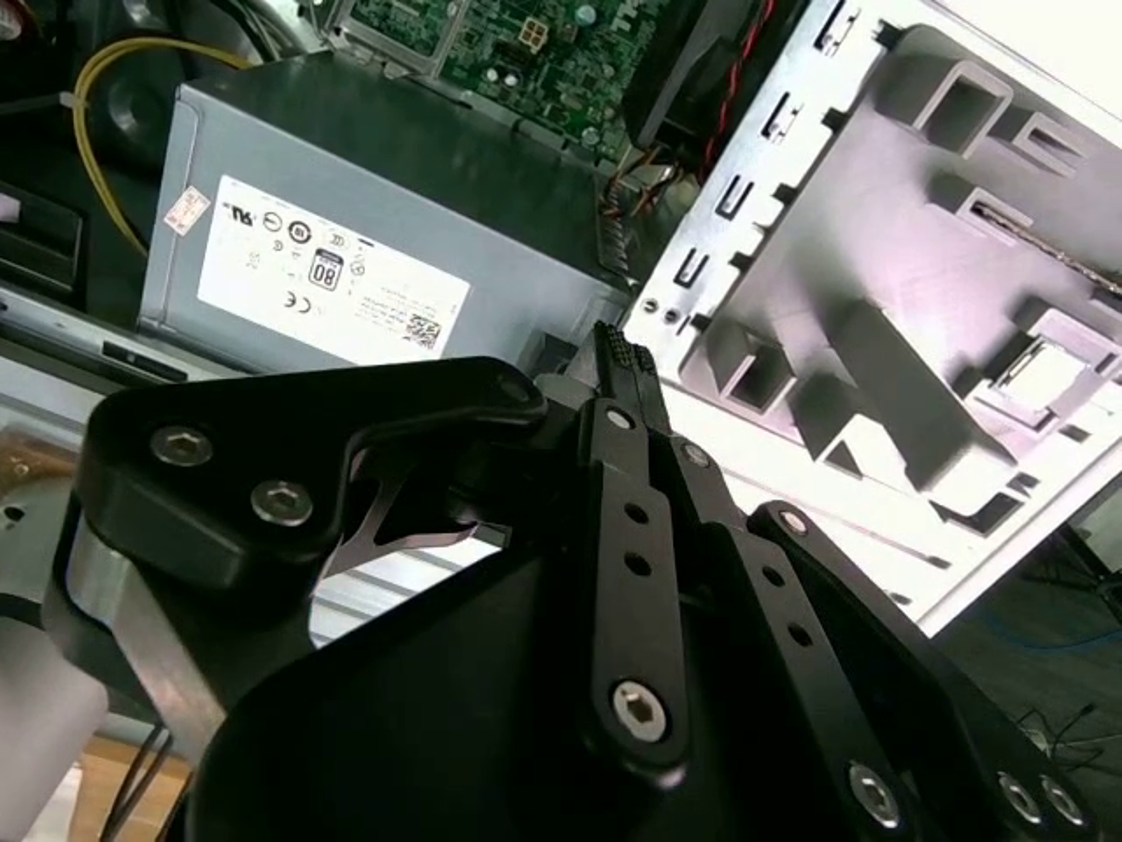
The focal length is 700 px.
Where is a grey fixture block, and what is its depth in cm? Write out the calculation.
Position in the image: (952, 100)
Edges: (900, 70), (991, 126)
Span in pixels = √((991 − 900)² + (126 − 70)²) = 107 px
Physical span ≈ 4.8 cm
Distance from the camera = focal length × physical span ÷ span in pixels = 700 × 4.8 ÷ 107 = 31.4 cm
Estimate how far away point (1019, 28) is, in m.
0.301
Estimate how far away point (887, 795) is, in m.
0.064
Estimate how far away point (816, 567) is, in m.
0.107
